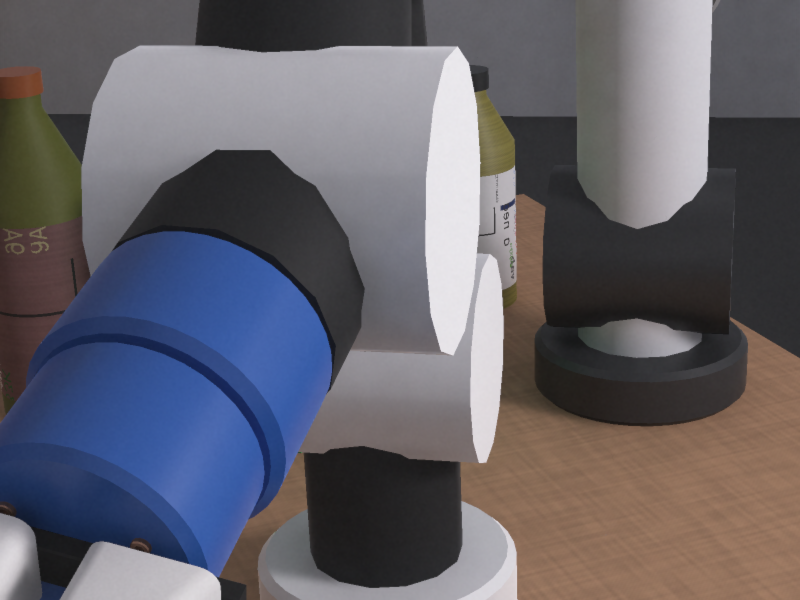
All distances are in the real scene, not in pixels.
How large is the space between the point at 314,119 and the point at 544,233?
19.28 inches

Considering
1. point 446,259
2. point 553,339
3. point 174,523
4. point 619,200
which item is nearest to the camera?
point 174,523

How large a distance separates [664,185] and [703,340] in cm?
11.9

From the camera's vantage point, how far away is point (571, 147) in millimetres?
4079

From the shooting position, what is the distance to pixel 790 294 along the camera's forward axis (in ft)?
9.830

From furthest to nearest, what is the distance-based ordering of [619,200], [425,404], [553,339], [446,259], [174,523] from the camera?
[553,339] > [619,200] > [425,404] > [446,259] > [174,523]

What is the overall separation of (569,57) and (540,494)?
360.0 cm

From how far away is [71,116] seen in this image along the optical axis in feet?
15.230

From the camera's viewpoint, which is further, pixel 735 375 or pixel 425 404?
pixel 735 375

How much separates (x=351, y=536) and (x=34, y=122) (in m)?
0.364

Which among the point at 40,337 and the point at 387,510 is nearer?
the point at 387,510

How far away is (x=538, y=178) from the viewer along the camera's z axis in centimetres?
381.8

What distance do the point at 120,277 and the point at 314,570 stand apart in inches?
13.80

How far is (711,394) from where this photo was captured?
3.020ft

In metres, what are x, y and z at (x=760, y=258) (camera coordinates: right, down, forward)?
(0.757, -0.087, 3.199)

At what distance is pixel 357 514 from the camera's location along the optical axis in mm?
684

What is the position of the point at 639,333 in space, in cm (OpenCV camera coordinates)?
(14.6, 2.0, 92.6)

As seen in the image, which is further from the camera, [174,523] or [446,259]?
[446,259]

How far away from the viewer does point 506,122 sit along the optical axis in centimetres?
435.9

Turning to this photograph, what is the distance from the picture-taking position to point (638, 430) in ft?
3.008

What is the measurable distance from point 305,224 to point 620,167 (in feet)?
1.634

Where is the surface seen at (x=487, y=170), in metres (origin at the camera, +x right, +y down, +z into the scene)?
(0.062, -0.091, 1.071)

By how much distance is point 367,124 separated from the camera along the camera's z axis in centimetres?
43.0
